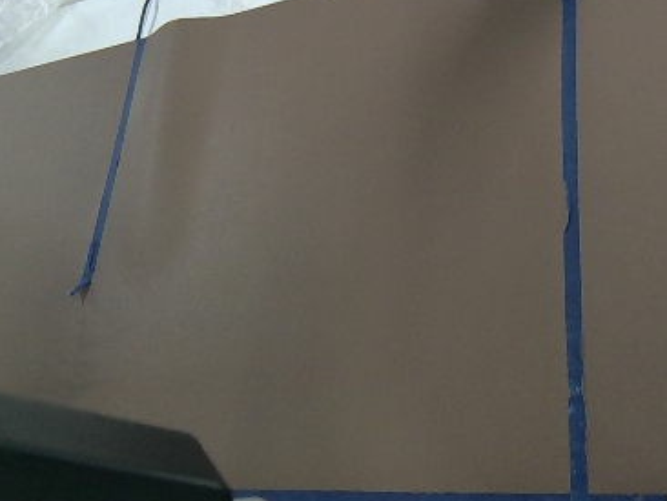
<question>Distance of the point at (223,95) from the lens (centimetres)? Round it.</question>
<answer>71 centimetres</answer>
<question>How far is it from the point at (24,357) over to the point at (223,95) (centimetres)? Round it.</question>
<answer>27 centimetres</answer>
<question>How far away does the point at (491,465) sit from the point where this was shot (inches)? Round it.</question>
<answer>19 inches</answer>
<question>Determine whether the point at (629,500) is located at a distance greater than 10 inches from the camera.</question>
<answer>Yes</answer>
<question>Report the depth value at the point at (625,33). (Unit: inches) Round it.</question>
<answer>21 inches</answer>
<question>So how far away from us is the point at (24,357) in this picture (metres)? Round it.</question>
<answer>0.71 metres</answer>
